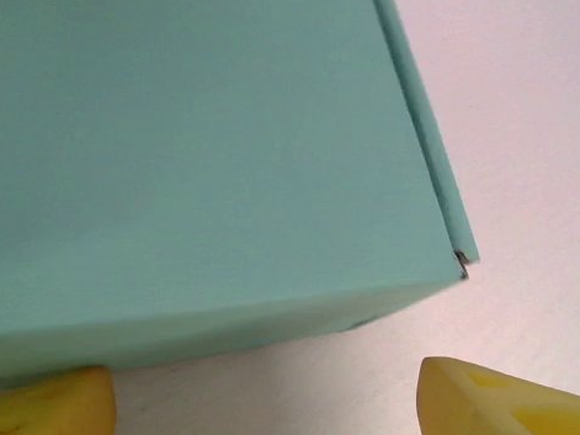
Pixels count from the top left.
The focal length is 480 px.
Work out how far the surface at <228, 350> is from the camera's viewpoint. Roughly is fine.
~0.11 meters

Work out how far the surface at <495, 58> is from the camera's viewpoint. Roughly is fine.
~0.23 meters

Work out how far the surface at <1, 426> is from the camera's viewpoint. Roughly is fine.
~0.07 meters

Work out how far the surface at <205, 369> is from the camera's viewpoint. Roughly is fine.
~0.11 meters

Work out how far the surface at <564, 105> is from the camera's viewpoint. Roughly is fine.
~0.25 meters

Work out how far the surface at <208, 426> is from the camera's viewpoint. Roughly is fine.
~0.11 meters

